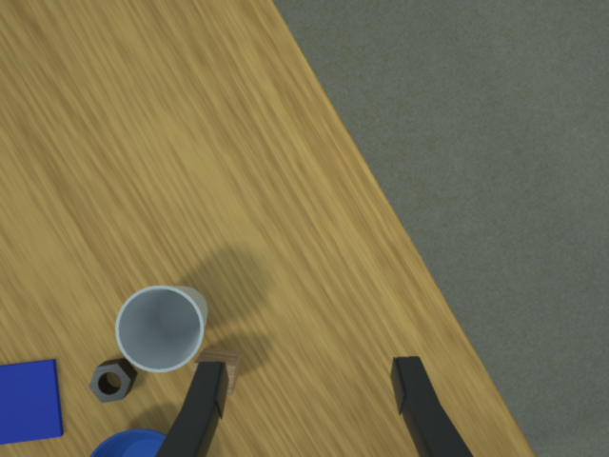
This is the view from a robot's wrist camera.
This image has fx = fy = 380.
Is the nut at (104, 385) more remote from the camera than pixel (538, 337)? no
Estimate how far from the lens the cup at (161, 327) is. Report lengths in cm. 42
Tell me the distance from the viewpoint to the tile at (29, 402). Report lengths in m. 0.41
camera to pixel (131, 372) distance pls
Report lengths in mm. 413
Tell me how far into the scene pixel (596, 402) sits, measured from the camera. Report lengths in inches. 50
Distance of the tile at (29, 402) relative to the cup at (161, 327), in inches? 6
